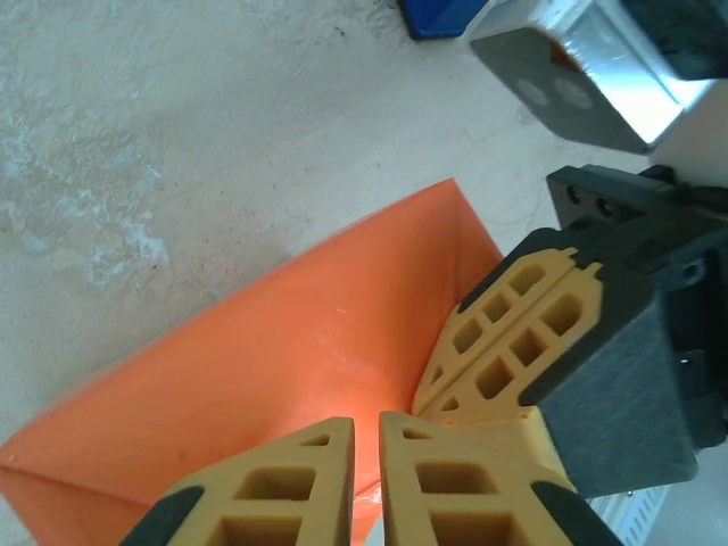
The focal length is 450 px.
Please tell me the depth of the point at (694,80) as seen from the camera. Measure in cm. Leave out the unit. -> 8.3
What's the camera's distance to the point at (639,455)? Measure in cm. Leave out the unit. -> 10.8
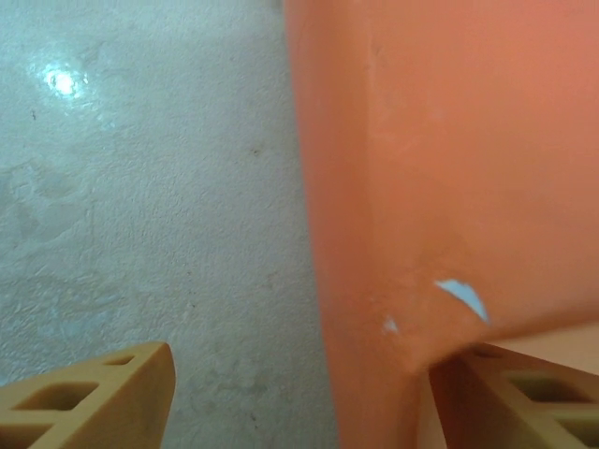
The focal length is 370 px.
Please tell me the depth of the point at (131,433) as seen from the camera. Measure in cm. Leave out the unit. -> 7.3
What's the camera's distance to the point at (180,168)? Measure in cm. Leave out the unit. -> 13.2
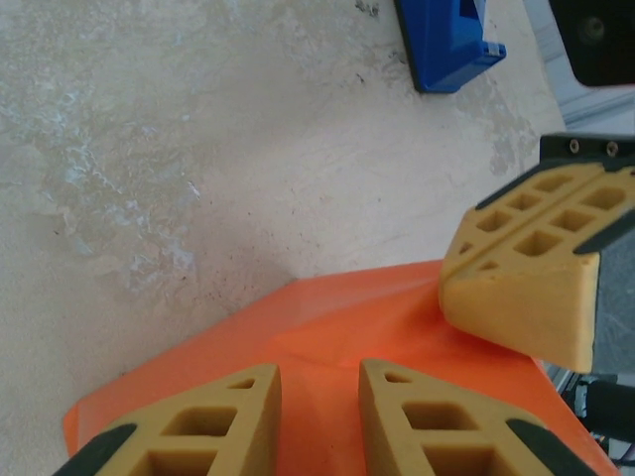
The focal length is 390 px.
Please tell me the depth of the point at (519,331) as seen from the camera. Measure in cm. Leave out the unit. -> 10.7
What's the camera's distance to the point at (253,387)? Measure in cm. Leave out the unit. -> 7.7
